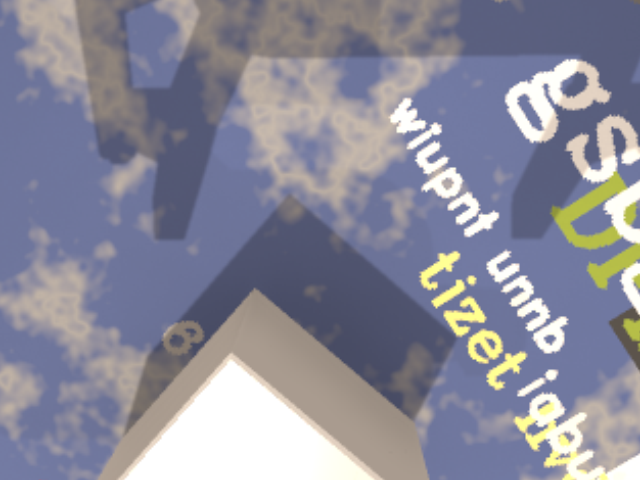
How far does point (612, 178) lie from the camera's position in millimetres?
194

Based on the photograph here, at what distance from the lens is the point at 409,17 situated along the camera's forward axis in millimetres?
188

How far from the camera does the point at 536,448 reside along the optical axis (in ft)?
0.68

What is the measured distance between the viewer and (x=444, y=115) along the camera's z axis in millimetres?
192

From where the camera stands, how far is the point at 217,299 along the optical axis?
0.656ft

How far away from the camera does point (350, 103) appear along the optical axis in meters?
0.19

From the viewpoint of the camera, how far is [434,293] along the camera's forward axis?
199mm

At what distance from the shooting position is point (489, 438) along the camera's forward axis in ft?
0.67

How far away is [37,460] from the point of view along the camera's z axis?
20.8cm
